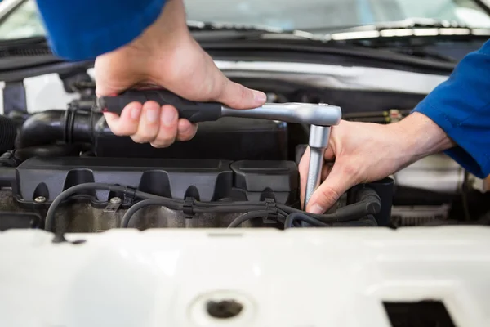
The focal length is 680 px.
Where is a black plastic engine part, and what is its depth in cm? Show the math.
Position in the image: (154, 179)
Opposite edges: (0, 174), (296, 179)
Span in the image = √((296 − 0)² + (179 − 174)²) = 296 px
Physical span ≈ 34.0 cm
Distance from the camera = focal length × physical span / span in the image = 680 × 34.0 / 296 = 78.1 cm
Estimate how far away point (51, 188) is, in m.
0.781
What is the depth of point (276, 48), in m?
1.088
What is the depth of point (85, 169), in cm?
78.3
